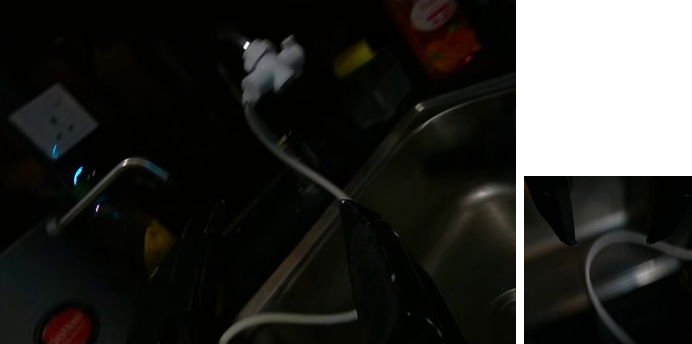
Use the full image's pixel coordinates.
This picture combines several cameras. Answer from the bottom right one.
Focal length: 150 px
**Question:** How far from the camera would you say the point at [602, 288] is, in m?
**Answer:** 0.351

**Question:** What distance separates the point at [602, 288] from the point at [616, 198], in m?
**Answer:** 0.264

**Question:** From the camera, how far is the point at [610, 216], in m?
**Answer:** 0.461

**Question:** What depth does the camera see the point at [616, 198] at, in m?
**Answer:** 0.438

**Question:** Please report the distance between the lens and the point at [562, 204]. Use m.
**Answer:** 0.075

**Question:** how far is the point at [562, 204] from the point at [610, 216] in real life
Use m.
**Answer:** 0.401

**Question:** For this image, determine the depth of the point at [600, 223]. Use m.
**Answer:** 0.457

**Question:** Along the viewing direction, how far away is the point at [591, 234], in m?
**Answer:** 0.444

